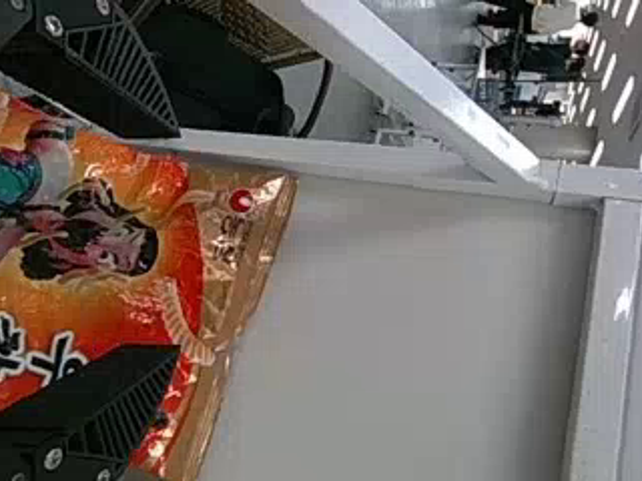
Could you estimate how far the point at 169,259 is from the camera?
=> Depth: 0.220m.
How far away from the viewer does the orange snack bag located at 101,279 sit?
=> Approximately 0.209m.
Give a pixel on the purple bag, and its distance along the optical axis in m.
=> No purple bag in view, so I can't say.
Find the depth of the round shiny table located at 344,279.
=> I'd need a view that shows the round shiny table, and this one doesn't.
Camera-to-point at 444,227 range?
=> Looks like 0.217m.
